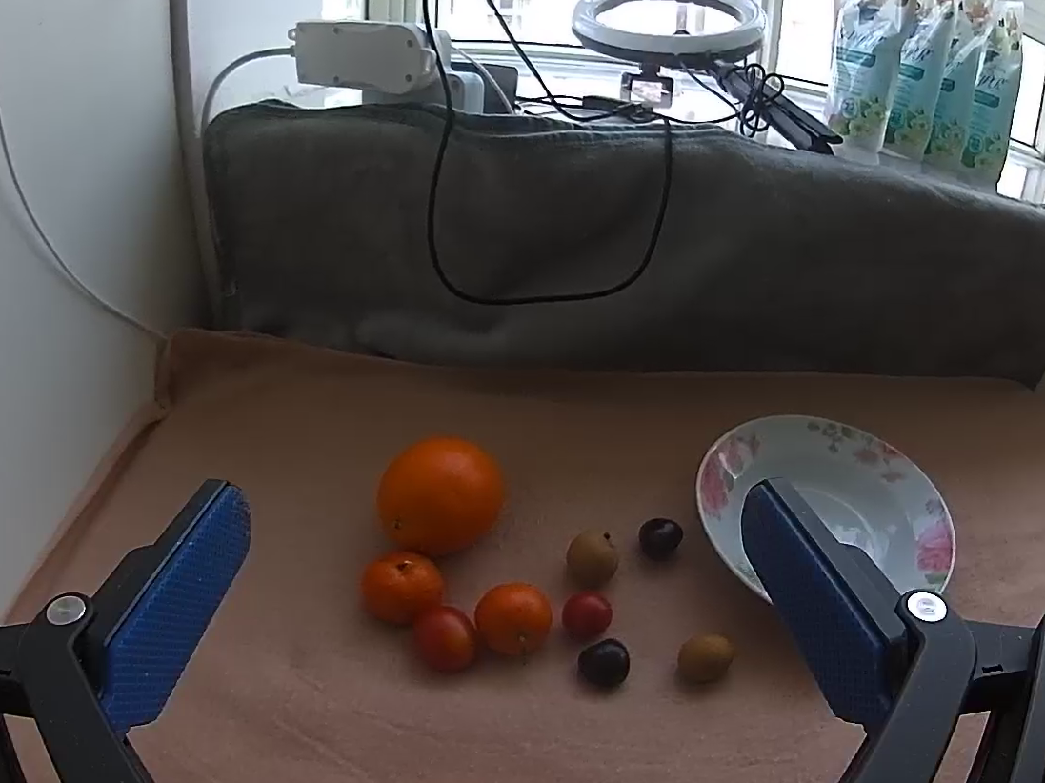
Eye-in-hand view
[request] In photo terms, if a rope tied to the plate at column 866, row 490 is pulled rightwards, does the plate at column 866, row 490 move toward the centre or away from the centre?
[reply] away from the centre
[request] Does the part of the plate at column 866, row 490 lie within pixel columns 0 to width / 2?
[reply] no
